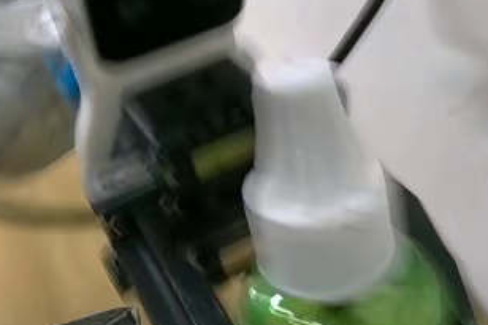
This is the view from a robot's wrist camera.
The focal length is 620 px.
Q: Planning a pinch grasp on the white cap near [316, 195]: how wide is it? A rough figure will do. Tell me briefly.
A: That'd be about 0.03 m.
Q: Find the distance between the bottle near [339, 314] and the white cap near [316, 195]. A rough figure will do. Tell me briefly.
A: Estimated: 0.03 m.
